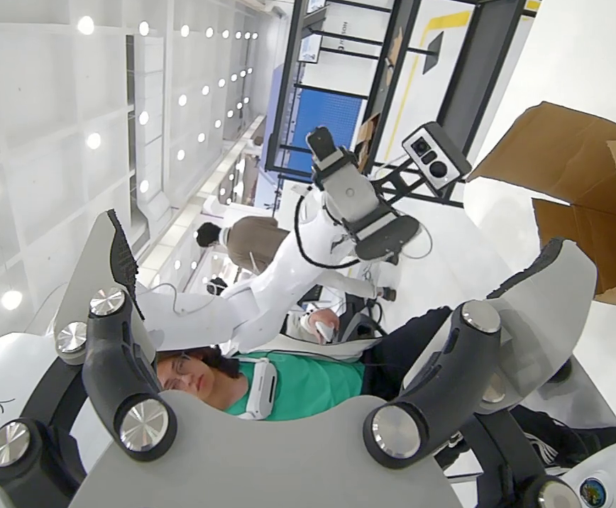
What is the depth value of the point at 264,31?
around 5288 millimetres
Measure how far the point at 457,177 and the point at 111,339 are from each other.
around 344 millimetres
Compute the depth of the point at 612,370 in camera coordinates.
around 308 millimetres
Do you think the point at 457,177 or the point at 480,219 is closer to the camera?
the point at 457,177
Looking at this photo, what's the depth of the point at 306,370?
around 1041 millimetres
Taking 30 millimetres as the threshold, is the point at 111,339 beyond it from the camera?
yes
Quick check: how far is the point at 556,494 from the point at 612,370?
around 320 millimetres
